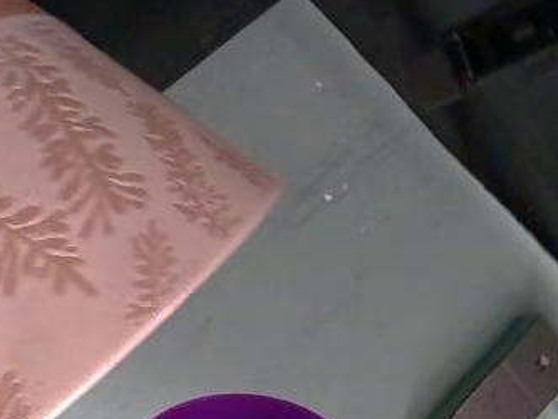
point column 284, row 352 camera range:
77.3 centimeters
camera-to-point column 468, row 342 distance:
86.8 centimeters
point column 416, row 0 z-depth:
77.3 centimeters
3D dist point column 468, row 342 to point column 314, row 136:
32.8 centimeters
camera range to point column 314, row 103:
83.5 centimeters
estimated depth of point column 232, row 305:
75.7 centimeters
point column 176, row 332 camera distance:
72.8 centimeters
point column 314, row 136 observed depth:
82.8 centimeters
